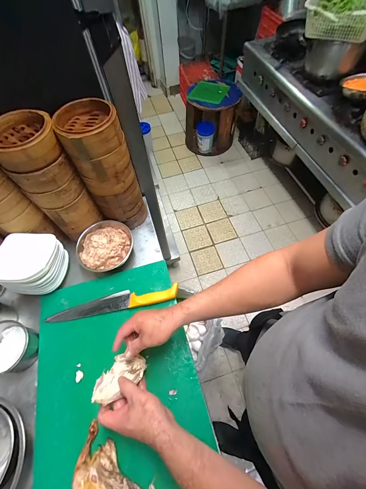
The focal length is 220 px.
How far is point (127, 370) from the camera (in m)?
0.435
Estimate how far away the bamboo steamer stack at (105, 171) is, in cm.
63.4
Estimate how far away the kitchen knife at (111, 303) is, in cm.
61.4
